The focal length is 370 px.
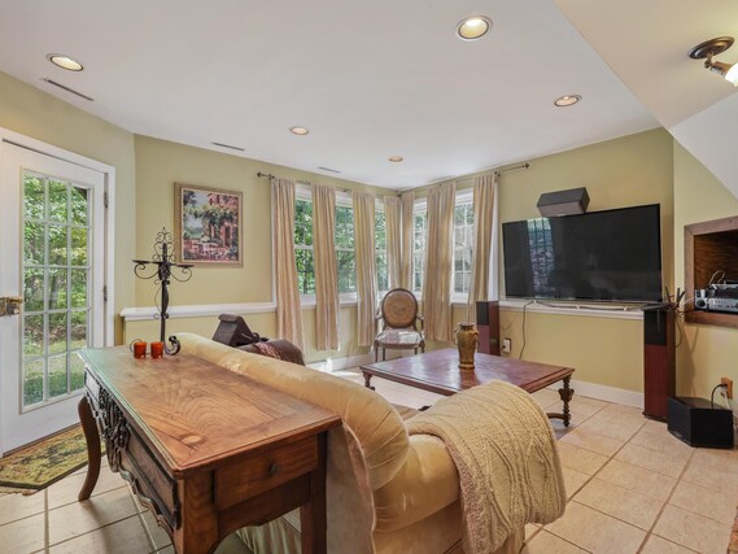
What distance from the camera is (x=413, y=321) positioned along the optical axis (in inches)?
182

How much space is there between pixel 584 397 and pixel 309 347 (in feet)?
9.58

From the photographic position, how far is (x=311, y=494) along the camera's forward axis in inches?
39.4

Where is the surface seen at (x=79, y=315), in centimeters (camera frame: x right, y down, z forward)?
(-225, 30, 295)

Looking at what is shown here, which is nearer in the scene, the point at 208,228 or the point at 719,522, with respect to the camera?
the point at 719,522

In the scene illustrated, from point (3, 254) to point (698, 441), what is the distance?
4.70 metres

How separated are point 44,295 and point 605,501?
376cm

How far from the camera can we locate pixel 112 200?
3145mm

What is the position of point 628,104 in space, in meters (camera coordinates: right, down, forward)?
(1.88, -1.25, 2.68)

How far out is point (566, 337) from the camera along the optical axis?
3.69m

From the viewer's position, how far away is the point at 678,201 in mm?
2898

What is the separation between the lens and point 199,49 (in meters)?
2.09

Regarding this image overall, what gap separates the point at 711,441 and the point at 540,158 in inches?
110

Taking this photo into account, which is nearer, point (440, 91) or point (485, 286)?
point (440, 91)

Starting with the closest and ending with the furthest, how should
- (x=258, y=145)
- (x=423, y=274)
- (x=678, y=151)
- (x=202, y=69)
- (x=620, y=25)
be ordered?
(x=620, y=25), (x=202, y=69), (x=678, y=151), (x=258, y=145), (x=423, y=274)

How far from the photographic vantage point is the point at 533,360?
12.8 ft

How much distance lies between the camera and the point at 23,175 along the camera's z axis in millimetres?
2568

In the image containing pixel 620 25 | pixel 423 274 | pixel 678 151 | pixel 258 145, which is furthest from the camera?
pixel 423 274

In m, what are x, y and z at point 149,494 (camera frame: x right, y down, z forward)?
(-0.59, 0.58, 1.01)

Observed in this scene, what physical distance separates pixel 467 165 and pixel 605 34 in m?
2.92

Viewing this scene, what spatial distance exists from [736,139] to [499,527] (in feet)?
7.25

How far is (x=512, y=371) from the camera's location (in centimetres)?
258

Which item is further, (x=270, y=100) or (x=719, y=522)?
(x=270, y=100)
